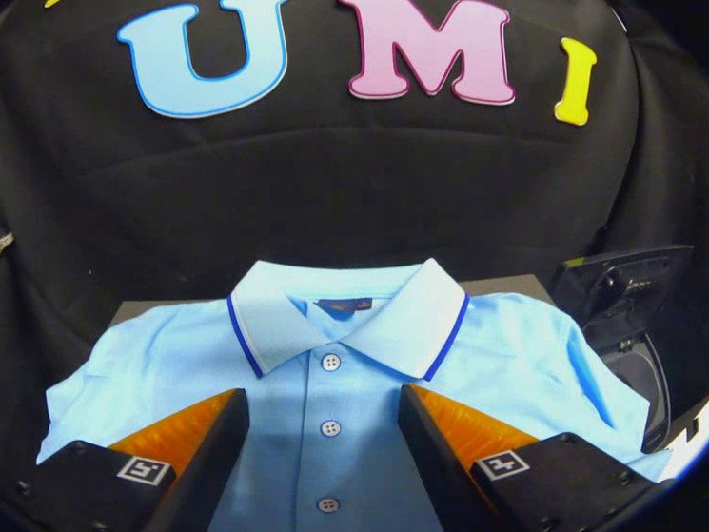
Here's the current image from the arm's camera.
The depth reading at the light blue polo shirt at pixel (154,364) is 17.0 cm.
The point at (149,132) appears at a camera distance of 44.3 cm.
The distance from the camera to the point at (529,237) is 82.6 cm.
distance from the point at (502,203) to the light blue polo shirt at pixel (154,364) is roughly 80.1 cm
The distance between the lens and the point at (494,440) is 8.9 cm.
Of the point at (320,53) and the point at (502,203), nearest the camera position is the point at (320,53).
